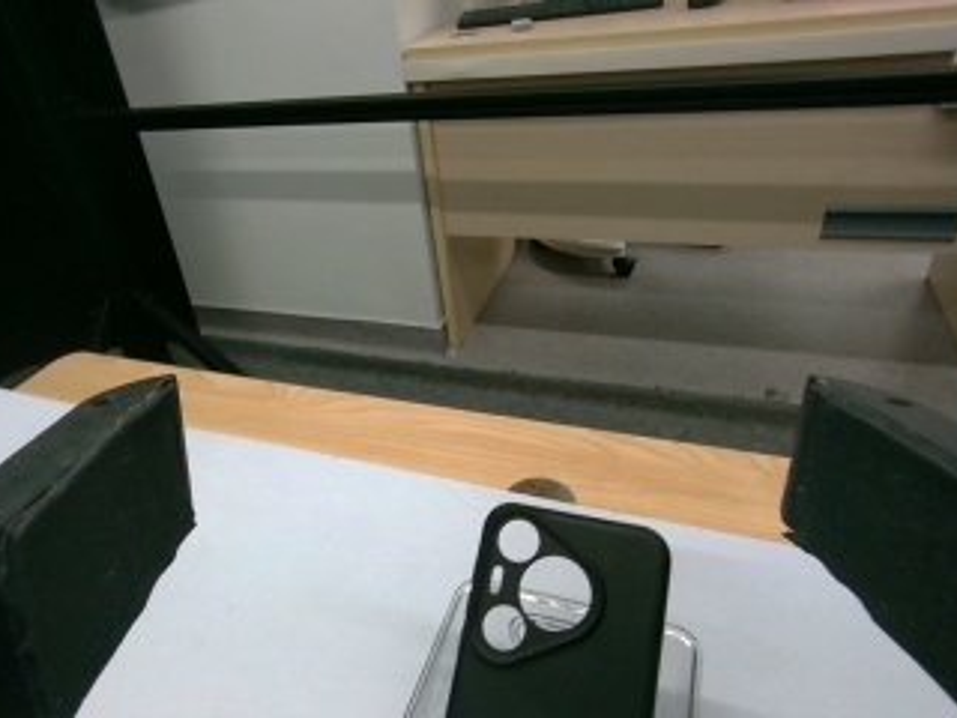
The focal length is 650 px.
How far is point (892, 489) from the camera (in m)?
0.075
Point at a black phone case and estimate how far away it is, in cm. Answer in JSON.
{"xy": [575, 671], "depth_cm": 24.6}
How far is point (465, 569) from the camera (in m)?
0.378
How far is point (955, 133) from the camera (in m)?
1.069
